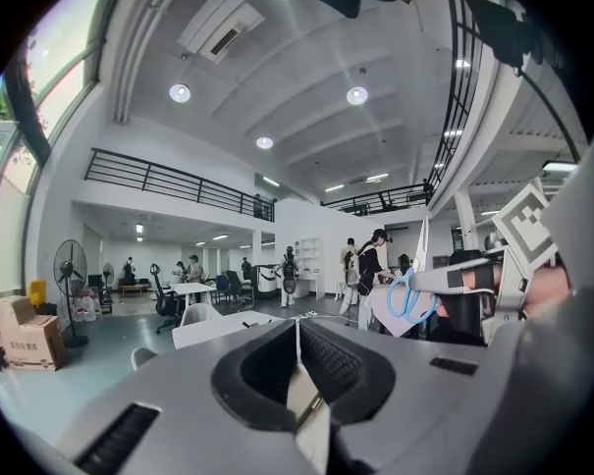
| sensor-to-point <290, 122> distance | 4.37 meters |
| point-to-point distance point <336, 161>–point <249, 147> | 3.69 meters |
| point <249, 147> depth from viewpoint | 4.99 meters |
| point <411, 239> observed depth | 4.53 meters |
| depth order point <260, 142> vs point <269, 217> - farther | point <269, 217> |
